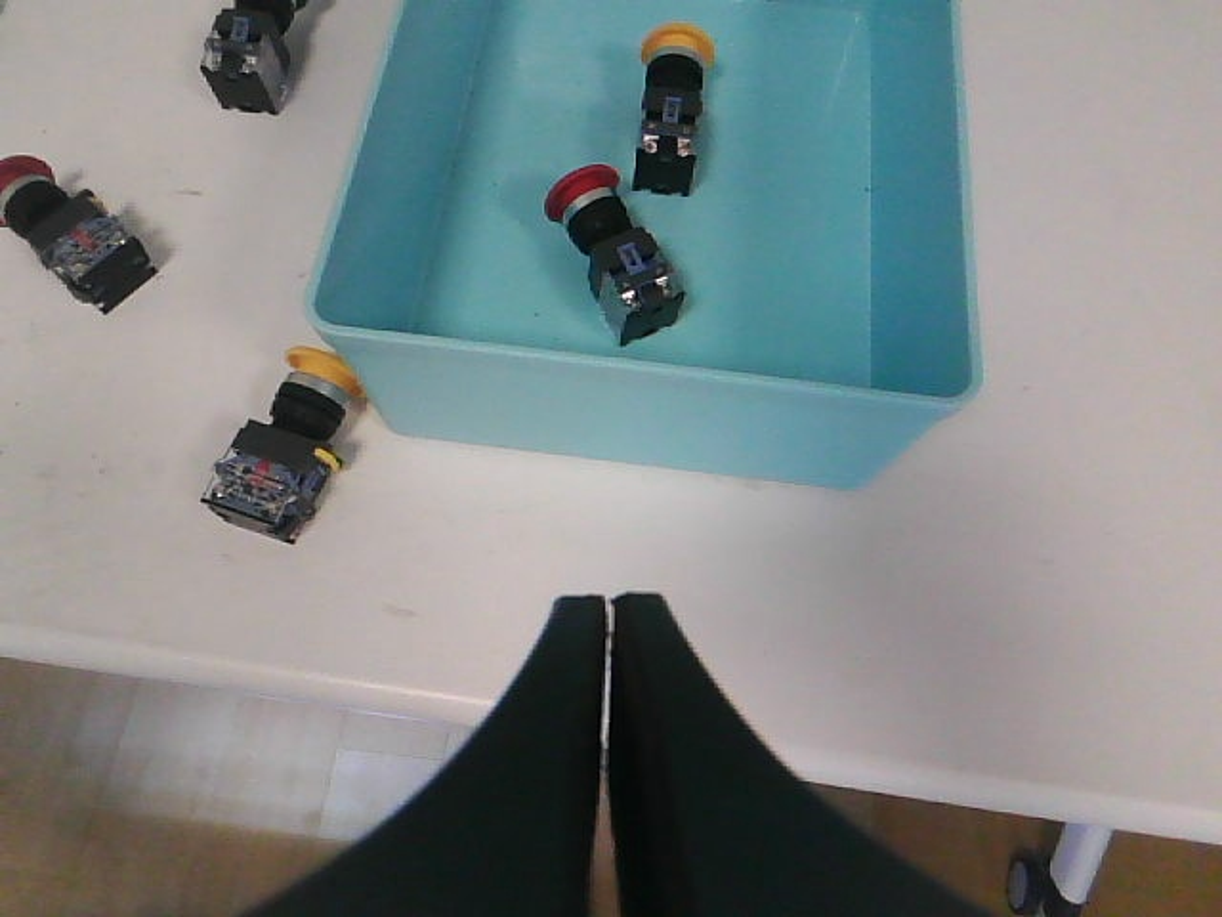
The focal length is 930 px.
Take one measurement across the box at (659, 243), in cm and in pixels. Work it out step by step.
Actual span ≈ 23.9 cm
Edge pixels: (325, 243), (969, 243)
Apparent span = 969 − 325 = 644 px
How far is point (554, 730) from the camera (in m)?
0.08
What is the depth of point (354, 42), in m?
0.54
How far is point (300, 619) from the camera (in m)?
0.39
